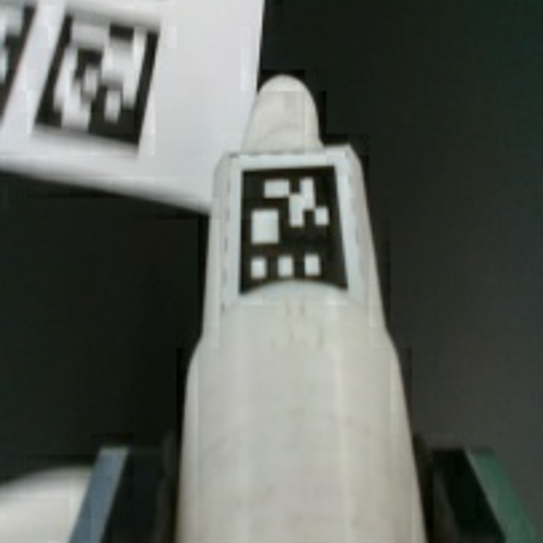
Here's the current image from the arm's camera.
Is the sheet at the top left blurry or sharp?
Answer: Blurry
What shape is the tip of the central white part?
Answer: The tip is narrow and rounded.
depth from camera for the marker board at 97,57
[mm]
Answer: 201 millimeters.
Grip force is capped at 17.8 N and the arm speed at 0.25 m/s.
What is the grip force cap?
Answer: The grip force is capped at 17.8 N.
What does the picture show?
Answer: A white tapered part with a black-and-white square-coded tag points forward over a dark surface, with part of a white sheet carrying similar tags at the top left.
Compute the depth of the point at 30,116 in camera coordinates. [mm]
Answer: 188 millimeters.
